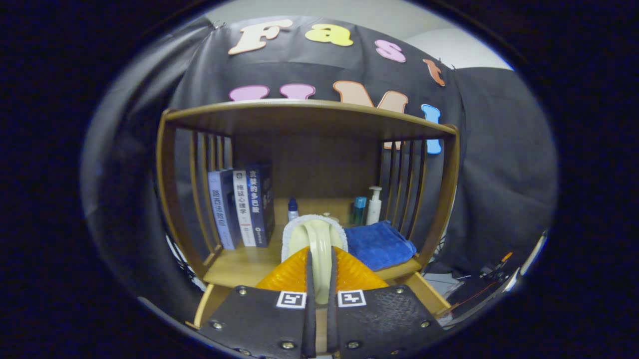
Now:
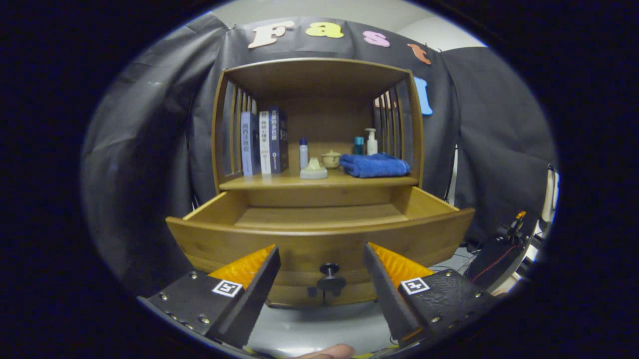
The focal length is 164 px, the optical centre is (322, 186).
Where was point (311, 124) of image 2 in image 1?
[303, 175]
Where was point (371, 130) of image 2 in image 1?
[376, 190]
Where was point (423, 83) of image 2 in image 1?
[436, 112]
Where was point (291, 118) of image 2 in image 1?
[277, 166]
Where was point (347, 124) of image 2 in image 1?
[346, 175]
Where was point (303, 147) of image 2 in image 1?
[293, 215]
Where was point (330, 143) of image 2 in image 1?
[324, 200]
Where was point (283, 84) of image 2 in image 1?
[265, 128]
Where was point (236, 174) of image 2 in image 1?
[216, 253]
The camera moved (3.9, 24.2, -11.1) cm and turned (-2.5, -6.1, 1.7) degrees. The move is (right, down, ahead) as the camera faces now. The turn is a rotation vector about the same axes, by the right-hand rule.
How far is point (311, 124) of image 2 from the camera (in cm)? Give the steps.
In image 1: (303, 175)
Lens distortion: too large to triangulate
Depth by eye: about 67.3 cm
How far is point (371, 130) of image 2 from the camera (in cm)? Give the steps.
In image 1: (376, 190)
Lens distortion: too large to triangulate
Depth by eye: about 61.5 cm
